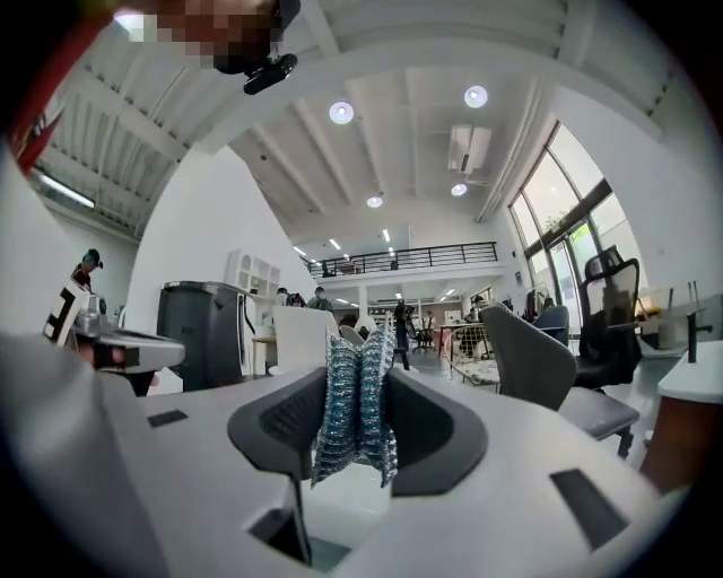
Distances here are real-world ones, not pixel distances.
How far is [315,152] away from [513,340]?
238.22 inches

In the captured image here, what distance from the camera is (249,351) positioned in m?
1.168

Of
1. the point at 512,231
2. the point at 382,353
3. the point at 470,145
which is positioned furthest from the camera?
the point at 512,231

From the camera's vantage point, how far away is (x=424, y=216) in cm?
545.9

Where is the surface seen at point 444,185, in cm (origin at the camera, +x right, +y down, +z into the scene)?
(273.4, -343.5, 487.3)

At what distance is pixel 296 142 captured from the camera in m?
3.849

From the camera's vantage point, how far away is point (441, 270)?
5.150m

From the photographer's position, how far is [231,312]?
1.043 m

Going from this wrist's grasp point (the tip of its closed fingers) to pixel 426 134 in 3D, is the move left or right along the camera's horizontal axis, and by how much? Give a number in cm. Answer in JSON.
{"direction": "right", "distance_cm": 168.5}

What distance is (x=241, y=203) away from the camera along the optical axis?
2.383 m

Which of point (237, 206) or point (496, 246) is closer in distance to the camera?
point (237, 206)

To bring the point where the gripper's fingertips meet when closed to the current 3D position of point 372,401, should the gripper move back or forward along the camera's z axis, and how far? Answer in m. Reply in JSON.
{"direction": "back", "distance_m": 0.025}

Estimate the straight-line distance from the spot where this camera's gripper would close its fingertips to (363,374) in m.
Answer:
0.018

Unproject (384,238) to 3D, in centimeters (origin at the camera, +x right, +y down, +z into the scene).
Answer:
(81.1, -182.4, 607.3)

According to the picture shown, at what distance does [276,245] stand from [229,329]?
2.589 metres

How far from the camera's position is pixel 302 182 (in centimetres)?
510.6

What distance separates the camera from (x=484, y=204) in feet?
14.360

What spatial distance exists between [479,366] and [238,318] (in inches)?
66.35

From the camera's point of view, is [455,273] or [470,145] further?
[455,273]

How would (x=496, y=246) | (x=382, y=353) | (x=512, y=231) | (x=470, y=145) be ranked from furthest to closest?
(x=496, y=246) > (x=512, y=231) > (x=470, y=145) > (x=382, y=353)

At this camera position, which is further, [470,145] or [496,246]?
[496,246]

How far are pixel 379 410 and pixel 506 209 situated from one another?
6133 mm

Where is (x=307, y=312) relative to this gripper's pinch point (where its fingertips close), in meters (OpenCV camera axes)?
(-0.318, 0.088, 0.878)

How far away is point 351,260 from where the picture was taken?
6.481m

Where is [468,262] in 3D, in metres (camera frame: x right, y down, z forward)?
(3.374, -0.834, 4.916)

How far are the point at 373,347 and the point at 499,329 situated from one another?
521 mm

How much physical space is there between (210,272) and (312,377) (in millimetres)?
2673
